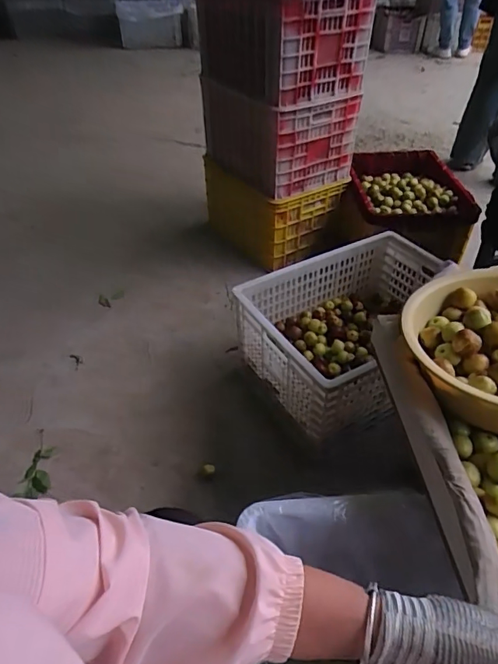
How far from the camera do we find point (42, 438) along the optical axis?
118.8 cm

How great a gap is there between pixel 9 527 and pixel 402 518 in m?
0.548

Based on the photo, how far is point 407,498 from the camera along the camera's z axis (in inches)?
26.14

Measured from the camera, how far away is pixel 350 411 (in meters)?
1.026

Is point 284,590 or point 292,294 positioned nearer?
point 284,590

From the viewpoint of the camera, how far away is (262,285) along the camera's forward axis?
1187mm

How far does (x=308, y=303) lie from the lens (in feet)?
4.359

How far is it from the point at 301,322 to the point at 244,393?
0.810 feet

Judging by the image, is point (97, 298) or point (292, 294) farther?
point (97, 298)

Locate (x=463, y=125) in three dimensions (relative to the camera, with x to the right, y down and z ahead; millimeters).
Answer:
(1083, -1041, 2359)

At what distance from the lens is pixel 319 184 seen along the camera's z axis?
1.608m

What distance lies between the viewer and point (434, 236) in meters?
1.536

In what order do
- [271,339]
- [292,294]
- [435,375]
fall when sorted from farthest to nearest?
[292,294]
[271,339]
[435,375]

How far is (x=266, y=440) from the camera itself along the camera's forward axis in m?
1.114

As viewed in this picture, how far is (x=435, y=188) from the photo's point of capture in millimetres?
1617

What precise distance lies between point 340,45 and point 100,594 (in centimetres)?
146.0

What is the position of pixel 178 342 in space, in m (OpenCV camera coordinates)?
(-0.221, 0.032, 1.471)

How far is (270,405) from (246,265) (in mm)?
731

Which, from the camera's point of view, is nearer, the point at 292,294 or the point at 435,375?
the point at 435,375

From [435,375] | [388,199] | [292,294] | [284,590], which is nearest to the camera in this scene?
[284,590]

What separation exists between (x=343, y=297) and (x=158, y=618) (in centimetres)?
111.9

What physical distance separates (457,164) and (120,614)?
2721 millimetres

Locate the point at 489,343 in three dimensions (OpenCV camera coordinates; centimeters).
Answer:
(34.7, 1.7, 67.5)
